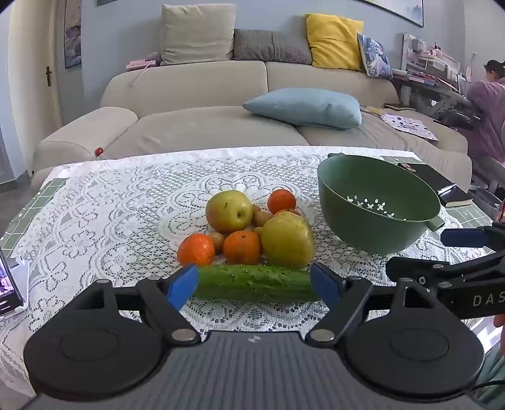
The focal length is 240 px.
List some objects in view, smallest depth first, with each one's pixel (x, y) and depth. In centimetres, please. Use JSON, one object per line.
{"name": "green cucumber", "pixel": [244, 283], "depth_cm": 22.3}
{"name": "yellow-green apple", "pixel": [288, 240], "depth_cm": 25.1}
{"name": "yellow-green apple", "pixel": [227, 212], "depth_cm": 29.6}
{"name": "green colander", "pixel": [373, 205], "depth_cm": 39.6}
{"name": "black notebook", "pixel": [455, 197], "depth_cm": 41.9}
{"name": "light blue pillow", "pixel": [299, 107], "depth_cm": 79.7}
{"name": "beige pillow", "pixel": [200, 32], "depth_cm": 105.6}
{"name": "dark gray pillow", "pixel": [264, 45], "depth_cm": 115.0}
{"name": "yellow pillow", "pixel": [333, 42], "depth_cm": 115.5}
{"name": "beige leather sofa", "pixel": [196, 106], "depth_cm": 118.0}

